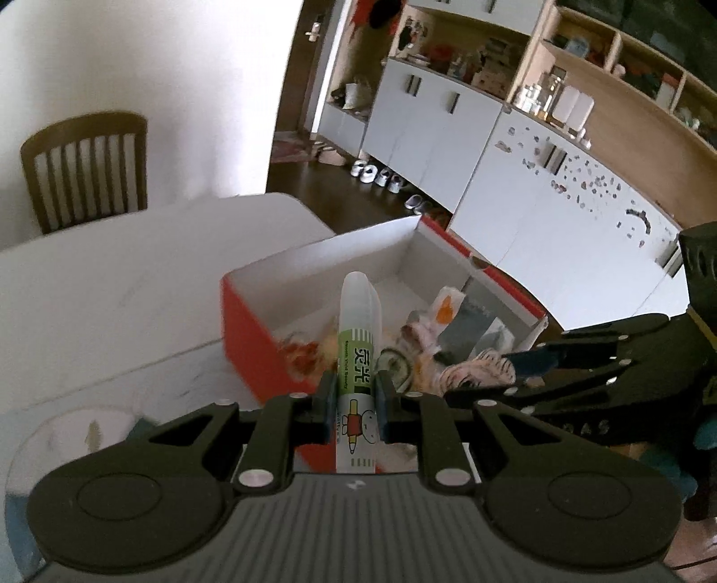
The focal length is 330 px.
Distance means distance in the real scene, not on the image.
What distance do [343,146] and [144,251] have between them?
2.58 metres

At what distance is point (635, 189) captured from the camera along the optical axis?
1120mm

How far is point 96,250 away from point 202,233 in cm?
17.0

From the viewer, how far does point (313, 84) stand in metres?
2.56

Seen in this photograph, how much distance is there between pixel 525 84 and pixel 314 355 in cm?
196.3

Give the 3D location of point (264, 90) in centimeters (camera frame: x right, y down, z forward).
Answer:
(-33.5, -74.0, 100.5)

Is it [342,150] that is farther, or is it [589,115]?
[342,150]

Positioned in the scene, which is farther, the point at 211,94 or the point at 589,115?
the point at 589,115

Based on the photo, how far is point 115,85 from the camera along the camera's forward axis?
0.66m

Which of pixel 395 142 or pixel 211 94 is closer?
pixel 211 94

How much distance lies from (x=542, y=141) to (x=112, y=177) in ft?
6.31

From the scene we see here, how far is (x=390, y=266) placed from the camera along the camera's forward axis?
1.503 ft

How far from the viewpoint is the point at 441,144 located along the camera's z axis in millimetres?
1929

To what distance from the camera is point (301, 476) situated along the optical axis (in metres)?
0.06

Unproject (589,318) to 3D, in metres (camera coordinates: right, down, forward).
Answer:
(1.252, 0.120, 1.493)

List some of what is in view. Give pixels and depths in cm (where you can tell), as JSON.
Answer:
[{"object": "red box", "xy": [251, 332], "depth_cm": 25.1}, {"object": "patterned mat", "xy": [72, 435]}, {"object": "plush", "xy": [477, 372]}]

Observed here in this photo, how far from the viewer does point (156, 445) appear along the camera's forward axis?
6.3 cm

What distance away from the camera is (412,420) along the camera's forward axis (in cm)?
9.0
